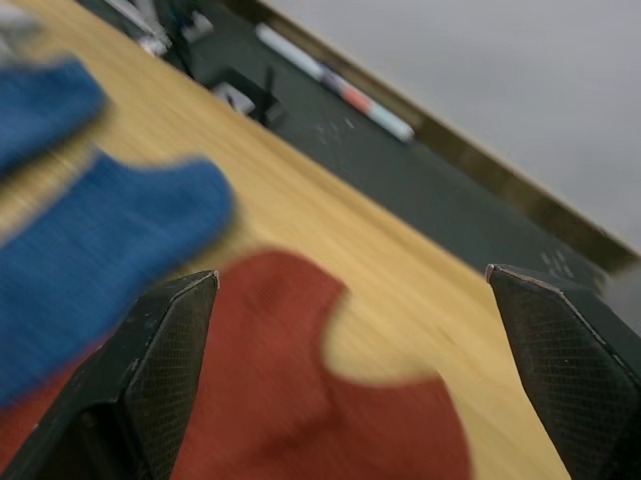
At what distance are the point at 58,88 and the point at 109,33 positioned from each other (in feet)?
0.238

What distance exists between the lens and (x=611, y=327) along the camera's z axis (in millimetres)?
66

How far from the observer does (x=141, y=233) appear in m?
0.213

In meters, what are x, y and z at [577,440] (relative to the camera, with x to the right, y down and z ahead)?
(0.046, 0.036, 0.069)

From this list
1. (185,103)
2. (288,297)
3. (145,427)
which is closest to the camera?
(145,427)

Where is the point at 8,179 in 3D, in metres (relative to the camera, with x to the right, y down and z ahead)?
(-0.186, -0.035, 0.229)

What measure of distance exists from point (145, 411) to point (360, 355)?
14.8 cm

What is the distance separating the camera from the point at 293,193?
0.239 m

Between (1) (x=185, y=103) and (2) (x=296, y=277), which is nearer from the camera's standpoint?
(2) (x=296, y=277)

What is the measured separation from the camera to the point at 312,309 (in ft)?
0.673

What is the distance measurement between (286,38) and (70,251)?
1.166m

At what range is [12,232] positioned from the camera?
0.210m

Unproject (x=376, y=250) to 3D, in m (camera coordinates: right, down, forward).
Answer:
(0.031, 0.007, 0.225)

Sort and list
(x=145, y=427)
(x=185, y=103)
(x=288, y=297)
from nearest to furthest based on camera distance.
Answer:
(x=145, y=427), (x=288, y=297), (x=185, y=103)

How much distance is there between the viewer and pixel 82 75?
0.264 metres

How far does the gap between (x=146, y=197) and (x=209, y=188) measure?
1.43 inches

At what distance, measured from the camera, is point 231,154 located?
25.0 centimetres

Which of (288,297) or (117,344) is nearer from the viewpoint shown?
(117,344)

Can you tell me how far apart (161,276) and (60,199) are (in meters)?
0.077

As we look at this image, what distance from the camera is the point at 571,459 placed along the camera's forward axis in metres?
0.071

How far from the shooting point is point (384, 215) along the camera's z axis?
0.240 meters

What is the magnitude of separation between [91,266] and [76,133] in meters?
0.103
